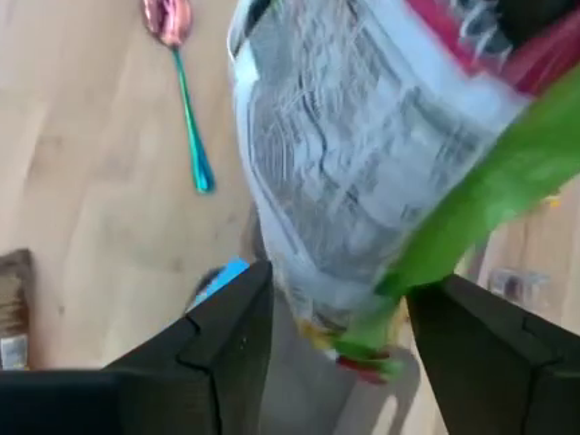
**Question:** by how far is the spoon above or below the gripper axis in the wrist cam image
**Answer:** up by 0.084 m

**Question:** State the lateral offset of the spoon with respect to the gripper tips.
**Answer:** left by 0.124 m

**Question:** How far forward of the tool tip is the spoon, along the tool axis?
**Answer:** approximately 0.310 m

